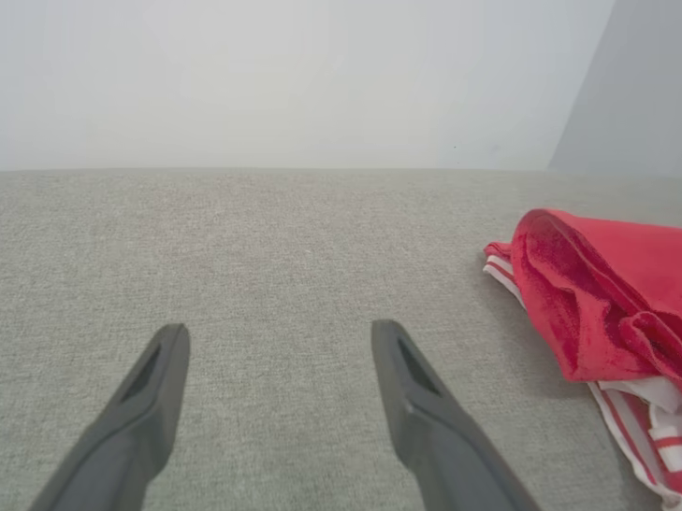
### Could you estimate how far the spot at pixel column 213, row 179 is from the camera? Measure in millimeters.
380

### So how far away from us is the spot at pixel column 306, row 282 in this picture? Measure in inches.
10.3

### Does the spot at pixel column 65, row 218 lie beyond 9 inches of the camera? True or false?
true

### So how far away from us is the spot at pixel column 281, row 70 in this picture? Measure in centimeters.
58.8

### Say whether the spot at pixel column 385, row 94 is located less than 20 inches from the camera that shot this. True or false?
false

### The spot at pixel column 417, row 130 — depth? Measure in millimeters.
679

